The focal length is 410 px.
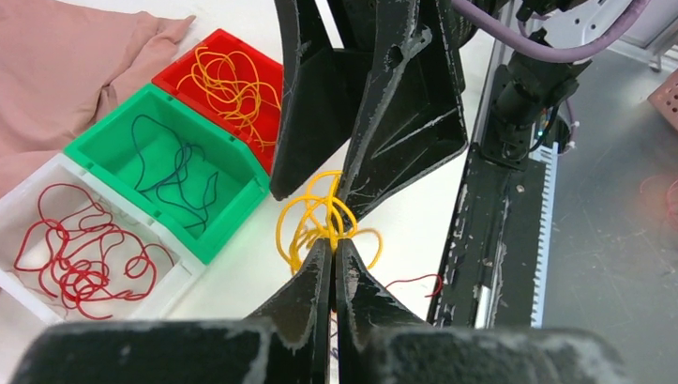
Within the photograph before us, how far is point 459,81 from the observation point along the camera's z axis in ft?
0.632

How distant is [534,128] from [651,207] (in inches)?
7.87

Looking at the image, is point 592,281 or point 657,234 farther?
point 657,234

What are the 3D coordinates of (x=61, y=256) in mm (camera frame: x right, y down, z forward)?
(-290, 68, 420)

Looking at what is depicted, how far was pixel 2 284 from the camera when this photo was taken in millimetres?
343

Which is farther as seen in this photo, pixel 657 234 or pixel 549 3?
pixel 657 234

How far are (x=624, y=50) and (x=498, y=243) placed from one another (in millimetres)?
525

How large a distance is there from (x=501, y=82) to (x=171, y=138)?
50.2cm

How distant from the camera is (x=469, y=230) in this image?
20.68 inches

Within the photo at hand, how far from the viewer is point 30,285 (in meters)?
0.411

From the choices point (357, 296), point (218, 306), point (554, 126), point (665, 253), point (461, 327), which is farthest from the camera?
point (554, 126)

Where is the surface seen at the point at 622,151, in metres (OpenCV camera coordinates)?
(0.447, -0.064, 0.634)

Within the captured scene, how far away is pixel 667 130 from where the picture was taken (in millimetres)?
670

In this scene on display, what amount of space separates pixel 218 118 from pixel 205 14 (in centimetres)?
27.4

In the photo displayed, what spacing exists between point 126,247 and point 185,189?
0.092m

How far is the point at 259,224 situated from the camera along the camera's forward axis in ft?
1.595

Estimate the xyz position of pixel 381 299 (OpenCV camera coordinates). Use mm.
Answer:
(9, 24, 88)

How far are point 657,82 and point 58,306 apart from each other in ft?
3.182

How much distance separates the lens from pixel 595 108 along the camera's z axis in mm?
671

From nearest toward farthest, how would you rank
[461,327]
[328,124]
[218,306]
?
[328,124] → [218,306] → [461,327]

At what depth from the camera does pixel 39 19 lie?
1.827 ft

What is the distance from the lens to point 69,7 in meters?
0.577
